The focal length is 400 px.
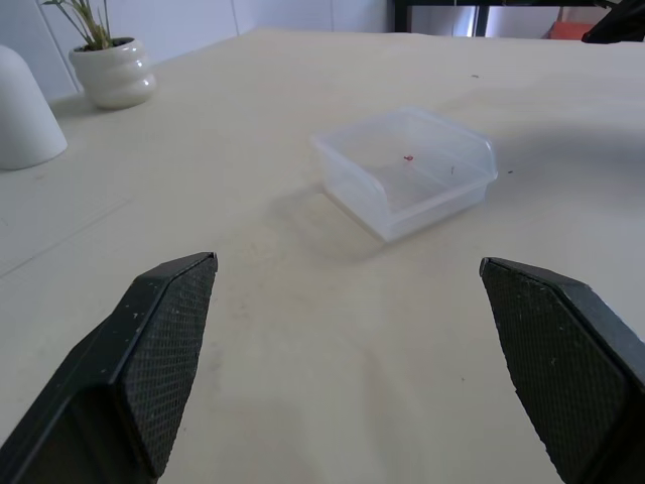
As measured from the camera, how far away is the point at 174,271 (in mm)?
80

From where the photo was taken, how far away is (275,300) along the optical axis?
0.24m

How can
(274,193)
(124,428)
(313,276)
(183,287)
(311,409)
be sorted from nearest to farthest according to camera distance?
(124,428)
(183,287)
(311,409)
(313,276)
(274,193)

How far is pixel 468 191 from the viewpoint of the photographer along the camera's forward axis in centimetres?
29.2

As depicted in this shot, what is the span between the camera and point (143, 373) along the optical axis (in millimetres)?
62

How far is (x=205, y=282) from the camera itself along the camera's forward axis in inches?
3.77

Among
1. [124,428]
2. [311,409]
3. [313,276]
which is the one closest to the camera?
[124,428]

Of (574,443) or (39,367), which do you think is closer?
(574,443)

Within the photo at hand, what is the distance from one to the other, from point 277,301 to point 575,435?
7.44 inches

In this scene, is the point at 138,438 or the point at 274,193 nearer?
the point at 138,438

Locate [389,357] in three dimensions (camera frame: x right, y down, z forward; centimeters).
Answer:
(3.4, 5.7, 19.9)

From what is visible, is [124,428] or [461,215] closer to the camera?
[124,428]

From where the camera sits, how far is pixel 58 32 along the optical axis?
0.59 meters

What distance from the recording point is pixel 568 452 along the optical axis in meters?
0.07

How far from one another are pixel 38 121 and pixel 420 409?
50.5 centimetres

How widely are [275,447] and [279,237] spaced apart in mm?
156

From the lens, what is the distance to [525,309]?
82mm

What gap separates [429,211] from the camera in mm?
280

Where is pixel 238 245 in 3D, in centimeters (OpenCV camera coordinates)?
(-6.1, 0.1, 29.1)

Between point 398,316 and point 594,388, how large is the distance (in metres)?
0.16

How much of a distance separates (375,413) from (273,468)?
0.05 meters

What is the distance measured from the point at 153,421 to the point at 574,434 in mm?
70

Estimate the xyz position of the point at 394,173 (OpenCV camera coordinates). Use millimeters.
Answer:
(62, -60, 343)
